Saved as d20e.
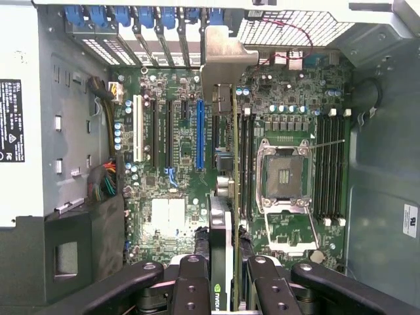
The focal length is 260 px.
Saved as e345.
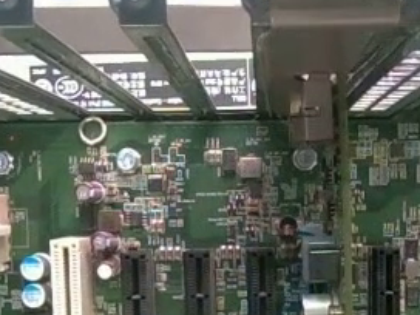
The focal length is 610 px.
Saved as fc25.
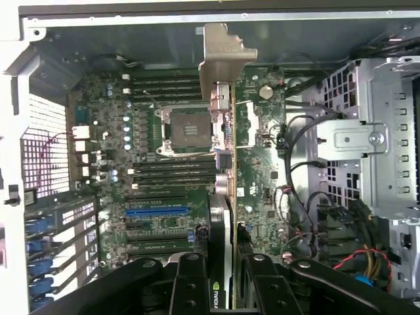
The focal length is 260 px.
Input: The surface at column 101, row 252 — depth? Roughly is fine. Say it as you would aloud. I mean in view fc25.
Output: thirty-eight centimetres
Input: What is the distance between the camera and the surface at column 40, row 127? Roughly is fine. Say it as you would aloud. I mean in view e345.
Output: twenty-one centimetres
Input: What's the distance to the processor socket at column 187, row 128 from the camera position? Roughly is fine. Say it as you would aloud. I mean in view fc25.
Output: thirty-eight centimetres
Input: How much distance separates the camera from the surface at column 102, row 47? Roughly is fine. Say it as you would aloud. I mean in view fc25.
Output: thirty centimetres
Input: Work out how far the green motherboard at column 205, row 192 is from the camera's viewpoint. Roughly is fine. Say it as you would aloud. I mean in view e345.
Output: twenty centimetres
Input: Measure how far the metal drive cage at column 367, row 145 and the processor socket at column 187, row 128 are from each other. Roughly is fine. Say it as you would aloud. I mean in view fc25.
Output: twenty-four centimetres
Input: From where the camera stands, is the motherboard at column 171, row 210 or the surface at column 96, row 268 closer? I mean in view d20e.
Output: the surface at column 96, row 268
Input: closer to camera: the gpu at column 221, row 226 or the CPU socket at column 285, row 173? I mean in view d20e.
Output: the gpu
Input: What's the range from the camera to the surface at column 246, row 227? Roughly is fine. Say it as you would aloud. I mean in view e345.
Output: twenty centimetres
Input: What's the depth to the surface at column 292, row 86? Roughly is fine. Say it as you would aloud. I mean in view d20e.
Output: thirty-five centimetres
